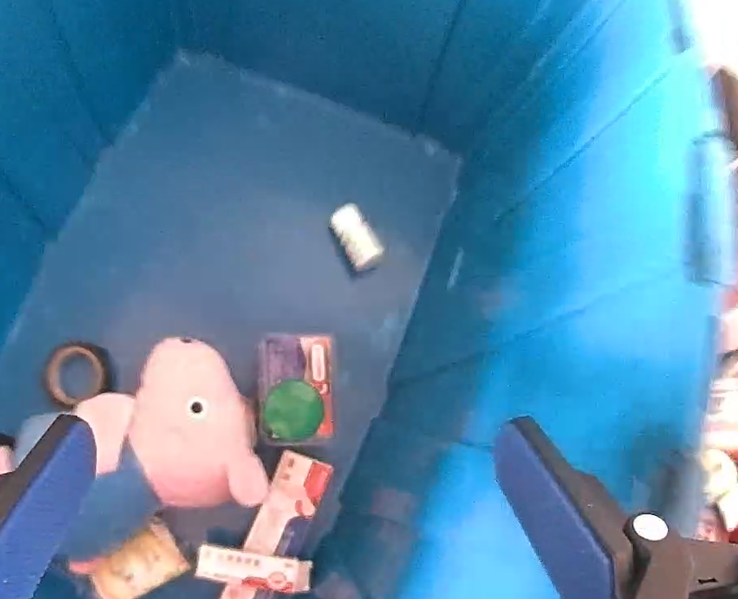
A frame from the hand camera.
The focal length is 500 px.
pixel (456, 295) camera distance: 0.35 meters.
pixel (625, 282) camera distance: 0.17 meters.
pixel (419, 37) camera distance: 0.36 meters.
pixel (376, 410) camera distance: 0.40 meters.
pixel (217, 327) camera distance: 0.39 meters.
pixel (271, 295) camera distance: 0.41 meters.
